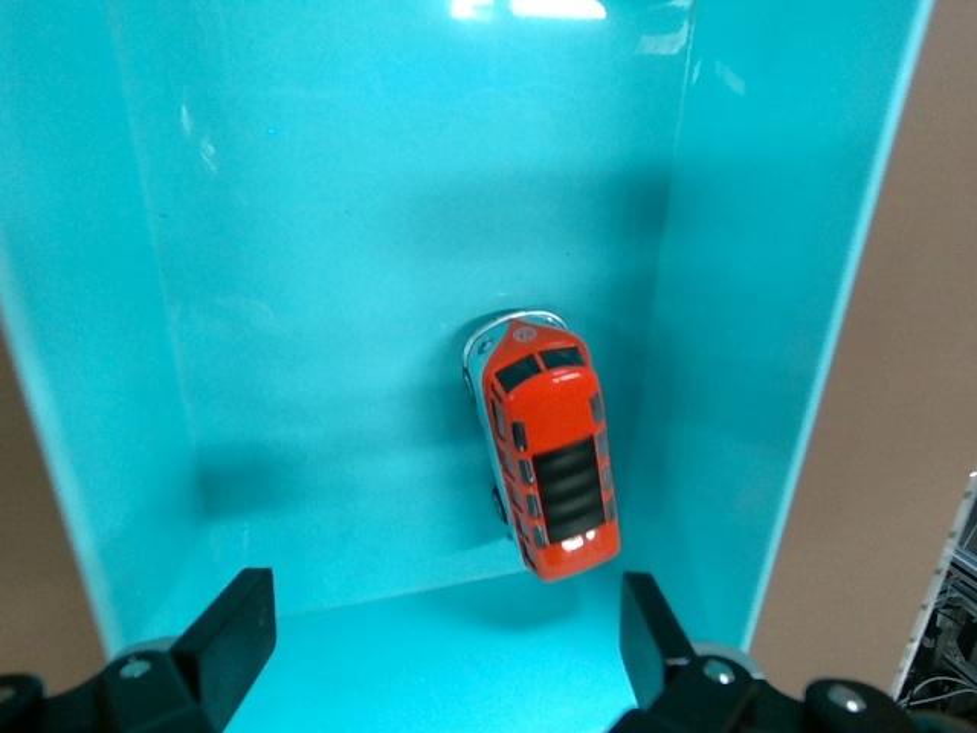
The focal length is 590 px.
In the tool frame, what is the left/right and up/down move toward the blue box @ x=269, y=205?
You'd go 73 mm left and 114 mm up.
Along the direction of approach, how far does the blue box lie ahead of the tips?
About 74 mm along the axis.
